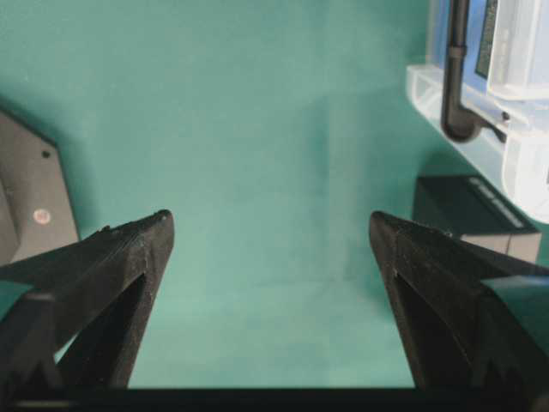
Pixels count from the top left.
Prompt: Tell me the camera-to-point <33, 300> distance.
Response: Its depth is about 94 mm.

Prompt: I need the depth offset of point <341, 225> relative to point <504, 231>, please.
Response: The gap is 85 mm.

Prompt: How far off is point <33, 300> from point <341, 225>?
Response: Close to 342 mm.

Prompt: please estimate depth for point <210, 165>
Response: Its depth is about 387 mm.

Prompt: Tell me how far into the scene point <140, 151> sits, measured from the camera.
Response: The depth is 377 mm.

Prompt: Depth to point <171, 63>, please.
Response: Point <171, 63> sits about 353 mm away.

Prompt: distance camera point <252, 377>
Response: Roughly 484 mm.

